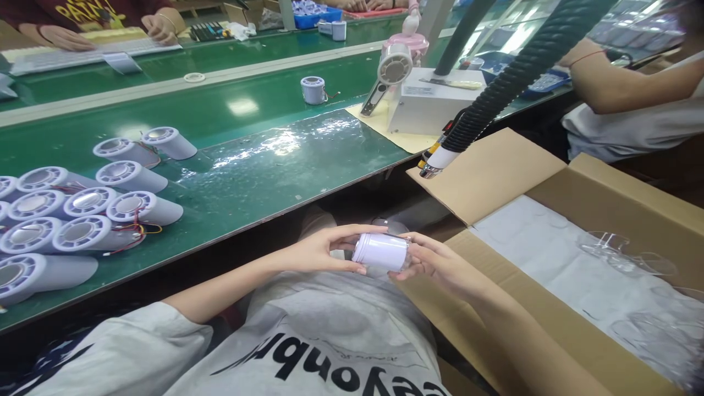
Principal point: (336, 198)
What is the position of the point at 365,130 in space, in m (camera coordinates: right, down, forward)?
(0.066, -0.208, 0.396)

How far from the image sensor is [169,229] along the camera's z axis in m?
0.276

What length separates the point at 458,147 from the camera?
19.6cm

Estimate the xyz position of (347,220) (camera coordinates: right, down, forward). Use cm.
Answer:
(6.6, 18.3, 109.7)

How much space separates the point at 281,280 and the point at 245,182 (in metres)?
0.284

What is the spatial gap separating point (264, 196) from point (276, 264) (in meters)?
0.157

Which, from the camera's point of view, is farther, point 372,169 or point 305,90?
point 305,90

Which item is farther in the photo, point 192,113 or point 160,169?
point 192,113

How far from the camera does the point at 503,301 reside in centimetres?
17.9

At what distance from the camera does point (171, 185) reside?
0.317 m

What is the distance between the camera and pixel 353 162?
347mm

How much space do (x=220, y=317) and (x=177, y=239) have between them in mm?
682

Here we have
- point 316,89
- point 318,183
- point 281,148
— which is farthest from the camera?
point 316,89

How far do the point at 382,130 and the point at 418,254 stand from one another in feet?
1.162

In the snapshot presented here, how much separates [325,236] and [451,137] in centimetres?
21.2

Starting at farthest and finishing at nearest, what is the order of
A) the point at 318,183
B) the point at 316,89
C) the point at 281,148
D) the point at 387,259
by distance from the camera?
the point at 316,89 → the point at 281,148 → the point at 318,183 → the point at 387,259

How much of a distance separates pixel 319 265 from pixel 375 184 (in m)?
0.876

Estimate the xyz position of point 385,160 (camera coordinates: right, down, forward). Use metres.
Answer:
(0.098, -0.102, 0.353)

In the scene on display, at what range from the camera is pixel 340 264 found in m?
0.209

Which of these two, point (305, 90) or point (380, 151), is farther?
point (305, 90)

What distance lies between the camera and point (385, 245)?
20.5cm

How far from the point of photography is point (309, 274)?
41.2 cm

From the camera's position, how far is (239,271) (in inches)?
8.56
